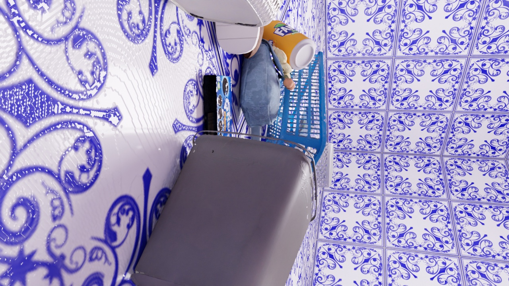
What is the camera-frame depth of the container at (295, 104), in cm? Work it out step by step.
Edges: (321, 51), (289, 140)
Physical span across the line of sight ≈ 23.7 cm
Span in pixels = √((321 - 289)² + (140 - 51)²) = 95 px
Focal length ≈ 360 px
Depth = focal length · physical span / span in pixels = 360 · 23.7 / 95 = 89.8 cm
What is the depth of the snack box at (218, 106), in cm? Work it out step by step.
Edges: (218, 75), (220, 131)
Physical span across the line of sight ≈ 9.8 cm
Span in pixels = √((220 - 218)² + (131 - 75)²) = 56 px
Depth = focal length · physical span / span in pixels = 360 · 9.8 / 56 = 63.0 cm
